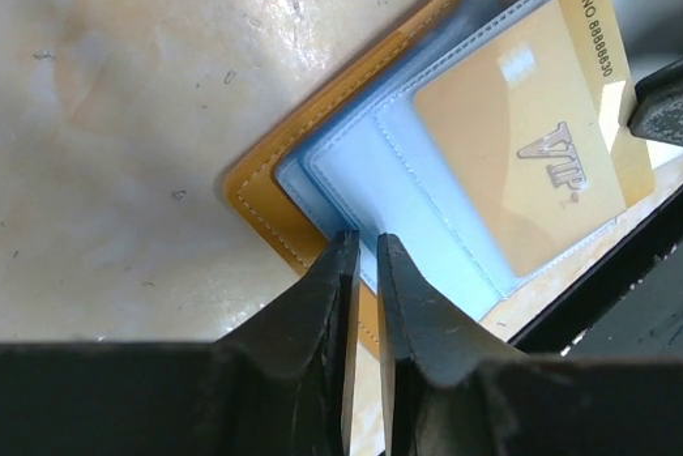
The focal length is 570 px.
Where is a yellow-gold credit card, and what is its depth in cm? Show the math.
Pixel: (525, 110)
Edges: (463, 187), (630, 77)
Size in the image = √((630 - 463)² + (187 - 77)²) = 200 px
Actual size ≈ 5.5 cm
Distance = focal length · actual size / size in the image = 570 · 5.5 / 200 = 15.7 cm
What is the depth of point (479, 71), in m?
0.140
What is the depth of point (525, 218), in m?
0.169
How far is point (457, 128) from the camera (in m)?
0.146
